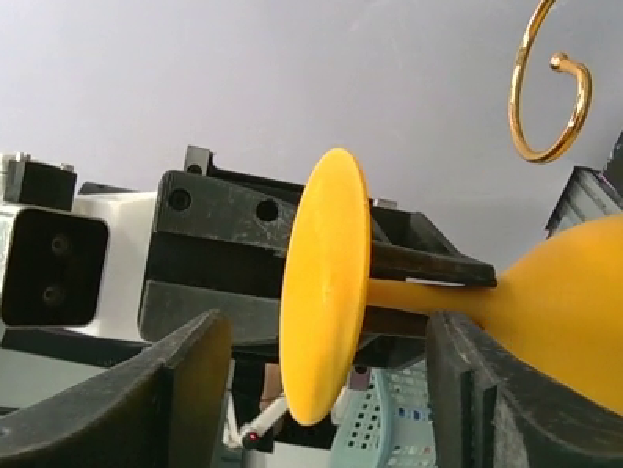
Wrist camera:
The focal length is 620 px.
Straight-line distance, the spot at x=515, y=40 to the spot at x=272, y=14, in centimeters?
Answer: Approximately 26.7 centimeters.
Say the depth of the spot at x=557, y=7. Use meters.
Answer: It's about 0.654 meters away.
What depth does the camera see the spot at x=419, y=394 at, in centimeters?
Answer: Its depth is about 89.3 centimeters.
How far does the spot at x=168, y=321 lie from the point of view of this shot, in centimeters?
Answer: I'd estimate 21.7 centimeters.
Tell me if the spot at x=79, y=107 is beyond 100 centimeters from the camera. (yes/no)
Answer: no
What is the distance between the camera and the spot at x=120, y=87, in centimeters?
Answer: Close to 70.2 centimeters.
